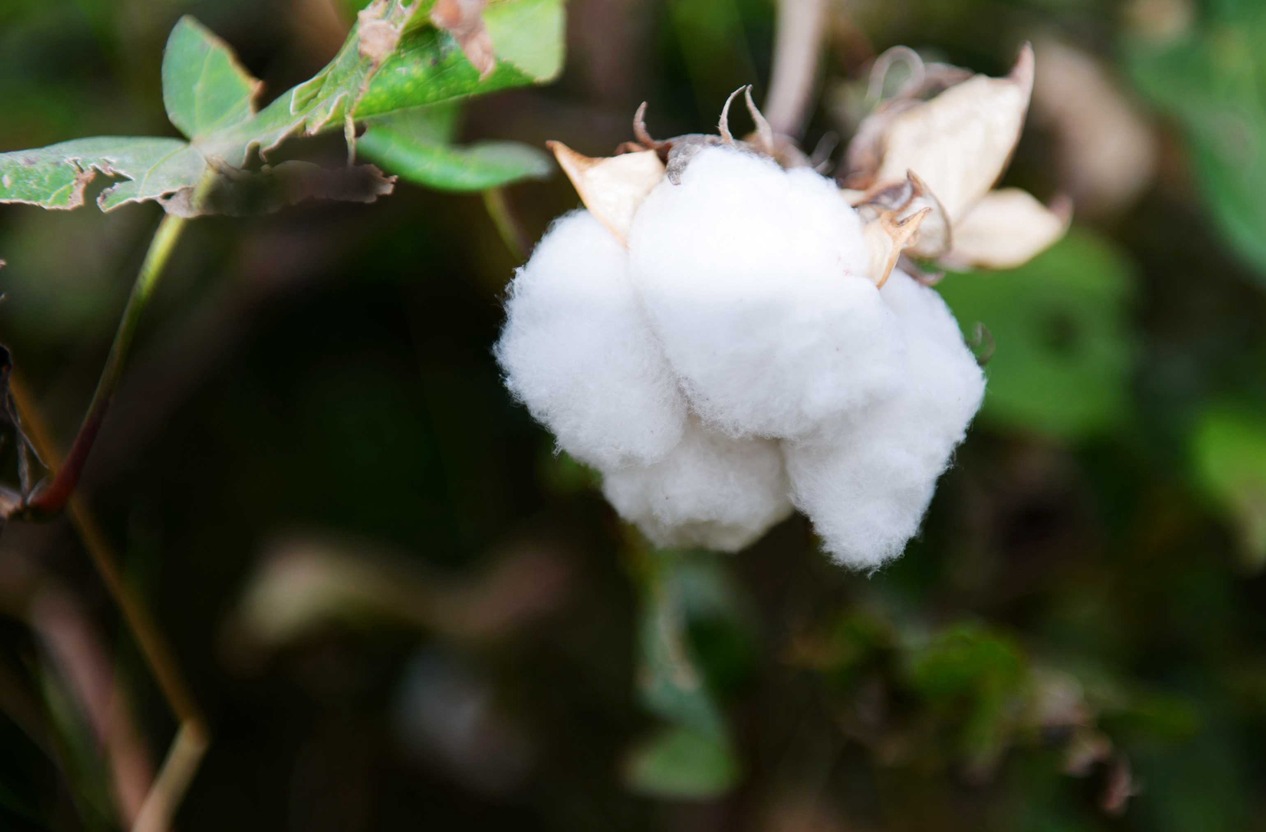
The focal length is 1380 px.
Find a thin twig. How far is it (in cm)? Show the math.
Position in the image: (113, 575)
Opposite edges: (12, 378), (201, 732)
Span in the image = √((201 - 12)² + (732 - 378)²) = 401 px
True span ≈ 7.3 cm
Distance = focal length × true span / span in the image = 1380 × 7.3 / 401 = 25.1 cm
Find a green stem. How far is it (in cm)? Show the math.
Position in the image: (110, 371)
Opposite edges: (44, 515), (176, 217)
Span in the image = √((176 - 44)² + (515 - 217)²) = 326 px
True span ≈ 4.5 cm
Distance = focal length × true span / span in the image = 1380 × 4.5 / 326 = 19.0 cm
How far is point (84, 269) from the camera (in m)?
0.346
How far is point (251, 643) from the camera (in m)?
0.348
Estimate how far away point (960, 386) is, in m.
0.178
